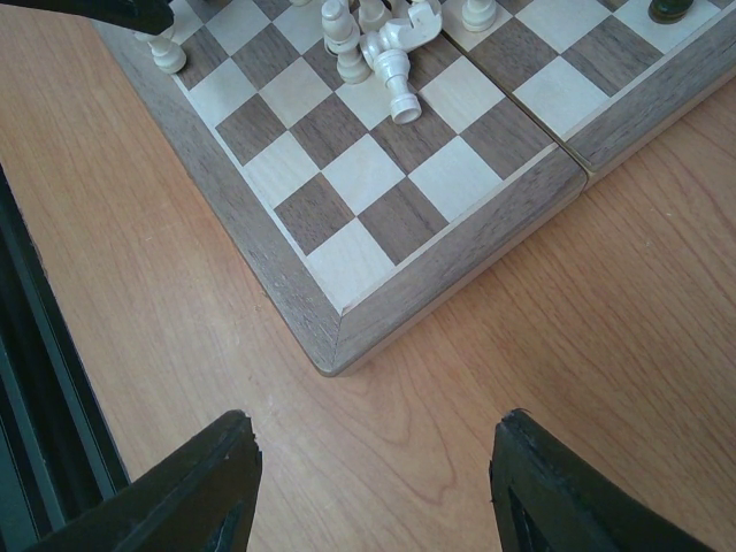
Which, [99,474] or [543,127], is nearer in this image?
[543,127]

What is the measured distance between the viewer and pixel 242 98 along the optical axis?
23.8cm

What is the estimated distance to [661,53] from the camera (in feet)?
0.630

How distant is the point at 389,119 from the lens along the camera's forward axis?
215mm

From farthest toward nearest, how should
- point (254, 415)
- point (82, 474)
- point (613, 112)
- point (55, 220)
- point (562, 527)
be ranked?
point (55, 220) → point (82, 474) → point (254, 415) → point (613, 112) → point (562, 527)

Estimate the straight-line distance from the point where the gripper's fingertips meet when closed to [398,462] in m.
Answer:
0.122

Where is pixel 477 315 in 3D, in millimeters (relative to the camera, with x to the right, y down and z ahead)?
(51, 19, 211)

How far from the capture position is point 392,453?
0.207 meters

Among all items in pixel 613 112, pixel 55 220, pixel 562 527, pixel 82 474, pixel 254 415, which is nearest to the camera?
pixel 562 527

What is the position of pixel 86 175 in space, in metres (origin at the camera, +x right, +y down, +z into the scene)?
(-0.179, -0.063, 0.283)

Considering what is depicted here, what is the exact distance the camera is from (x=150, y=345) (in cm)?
24.7

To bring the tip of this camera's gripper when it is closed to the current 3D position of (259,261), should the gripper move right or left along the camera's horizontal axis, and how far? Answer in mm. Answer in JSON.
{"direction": "left", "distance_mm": 53}

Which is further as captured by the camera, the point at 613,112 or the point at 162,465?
the point at 613,112

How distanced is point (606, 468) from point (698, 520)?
0.036 m

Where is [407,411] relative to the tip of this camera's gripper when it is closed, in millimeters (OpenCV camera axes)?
(17, 29, 114)

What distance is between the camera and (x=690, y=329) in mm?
190

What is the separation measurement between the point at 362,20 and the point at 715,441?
23.9 centimetres

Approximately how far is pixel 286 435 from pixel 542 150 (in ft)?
0.582

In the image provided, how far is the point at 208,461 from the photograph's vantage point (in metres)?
0.068

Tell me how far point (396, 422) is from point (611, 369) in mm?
98

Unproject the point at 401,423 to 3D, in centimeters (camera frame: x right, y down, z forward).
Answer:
(1.5, 6.9, 20.9)

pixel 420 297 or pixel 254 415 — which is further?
pixel 254 415

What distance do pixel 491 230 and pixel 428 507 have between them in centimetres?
12.5

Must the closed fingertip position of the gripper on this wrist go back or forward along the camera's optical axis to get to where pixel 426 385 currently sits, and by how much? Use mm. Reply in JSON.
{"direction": "forward", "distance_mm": 114}

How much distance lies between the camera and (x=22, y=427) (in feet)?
0.834

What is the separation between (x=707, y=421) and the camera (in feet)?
0.596
